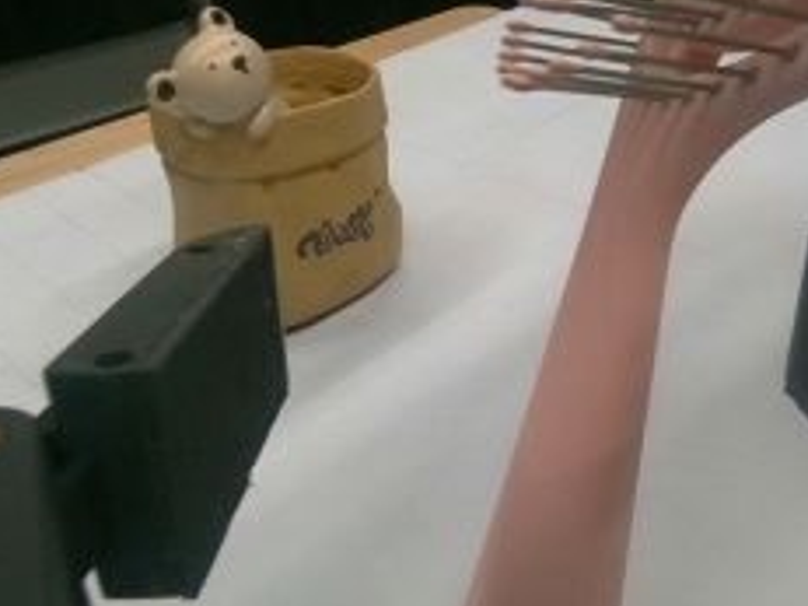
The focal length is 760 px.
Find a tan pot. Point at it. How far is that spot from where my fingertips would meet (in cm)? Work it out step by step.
Where the fingertips would meet: pixel (535, 293), depth: about 10.8 cm
Tan pot: pixel (302, 183), depth: about 24.6 cm
Ahead = object depth - fingertip depth = 24.6 - 10.8 = 13.8 cm
Right of the fingertips: about -6.9 cm
Down from the fingertips: about -4.2 cm
Straight-line distance = sqrt(ahead^2 + right^2 + down^2) = sqrt(13.8^2 + (-6.9)^2 + (-4.2)^2) = 16.0 cm
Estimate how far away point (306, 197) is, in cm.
24.8
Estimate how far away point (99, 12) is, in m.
1.548
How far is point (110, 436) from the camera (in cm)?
7.4
